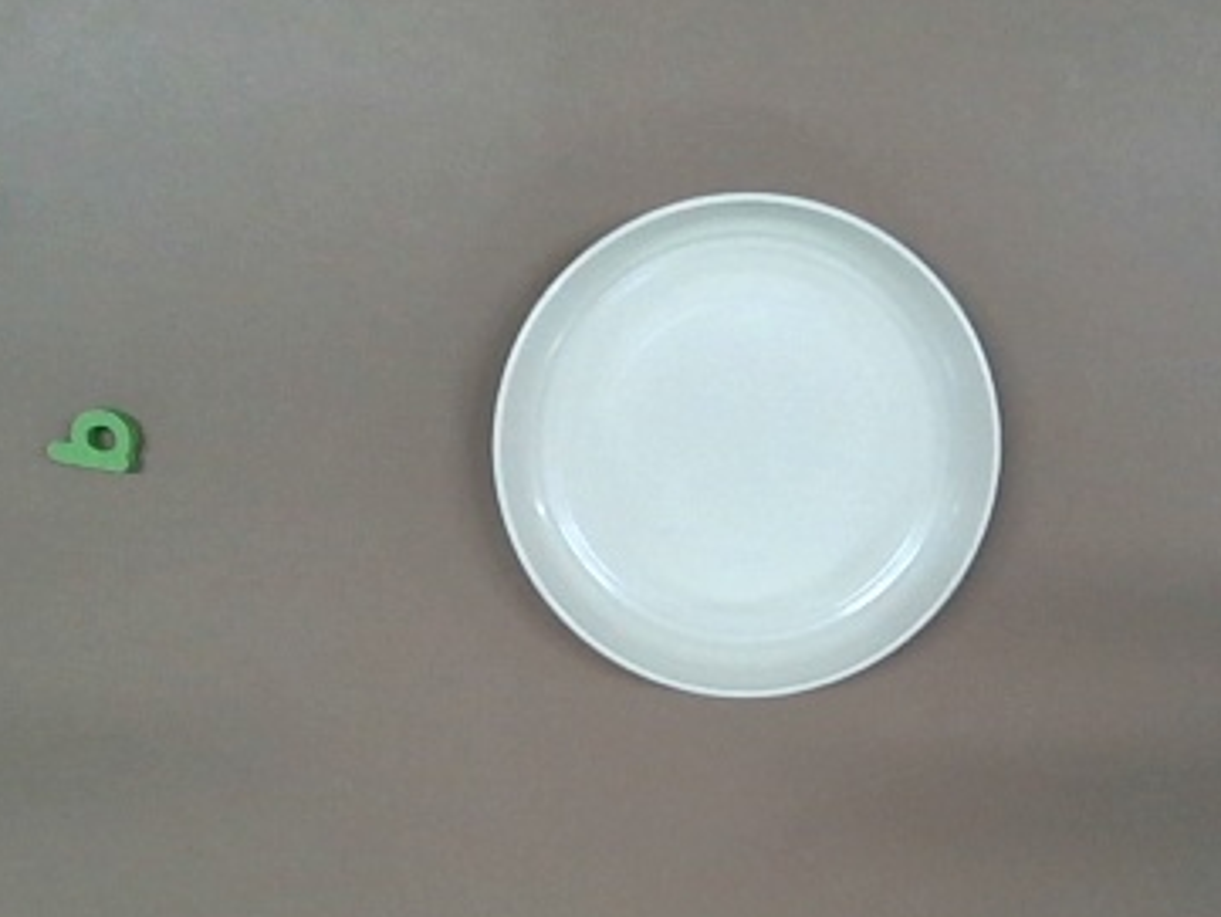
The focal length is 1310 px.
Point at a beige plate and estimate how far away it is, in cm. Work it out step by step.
Position in the image: (745, 438)
Endpoints: (492, 446), (1002, 446)
Apparent size = 1002 − 492 = 510 px
Physical size ≈ 20.0 cm
Distance from the camera = focal length × physical size ÷ apparent size = 1310 × 20.0 ÷ 510 = 51.4 cm
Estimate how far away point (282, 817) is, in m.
0.57
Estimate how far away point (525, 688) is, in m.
0.56
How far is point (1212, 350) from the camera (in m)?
0.53
